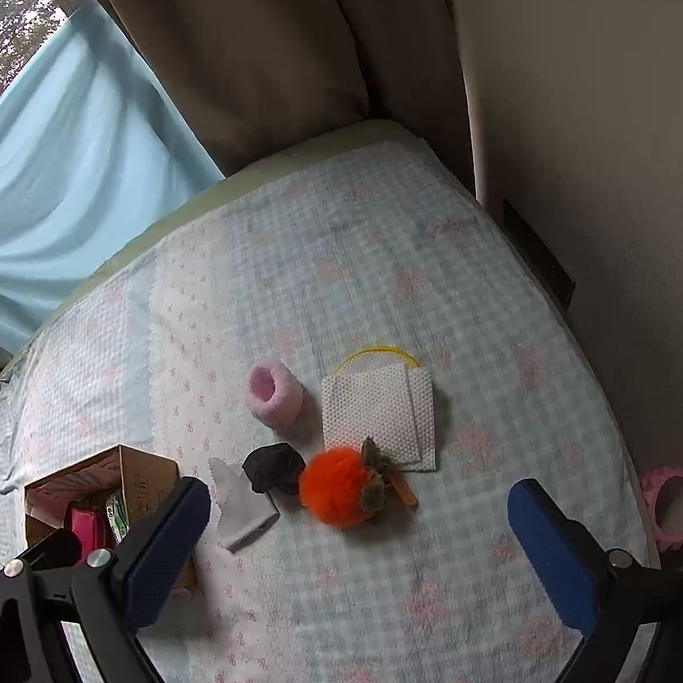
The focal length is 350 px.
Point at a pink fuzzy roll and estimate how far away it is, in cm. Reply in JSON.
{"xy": [273, 394], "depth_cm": 35.0}
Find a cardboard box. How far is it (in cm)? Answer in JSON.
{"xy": [145, 477], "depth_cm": 34.8}
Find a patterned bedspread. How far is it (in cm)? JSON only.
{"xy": [418, 623], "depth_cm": 26.7}
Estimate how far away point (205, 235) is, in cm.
55.9
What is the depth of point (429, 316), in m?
0.378
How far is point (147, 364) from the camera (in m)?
0.495
